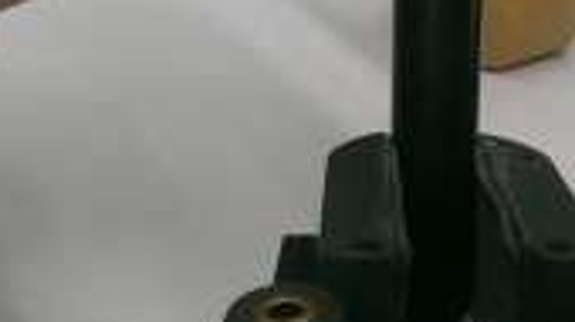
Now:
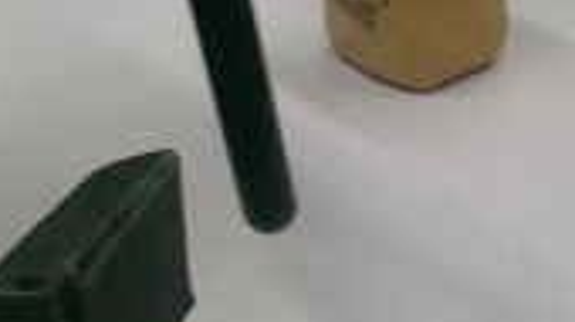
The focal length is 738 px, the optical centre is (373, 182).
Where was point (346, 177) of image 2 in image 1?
hidden
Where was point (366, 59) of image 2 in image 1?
hidden
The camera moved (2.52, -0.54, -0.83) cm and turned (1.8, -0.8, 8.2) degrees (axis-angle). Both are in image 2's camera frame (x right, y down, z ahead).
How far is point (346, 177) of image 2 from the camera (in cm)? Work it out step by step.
Match in image 1: hidden, so can't triangulate
Depth by eye: about 26.3 cm
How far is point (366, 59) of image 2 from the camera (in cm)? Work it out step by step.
Match in image 1: hidden, so can't triangulate
Depth by eye: about 31.5 cm
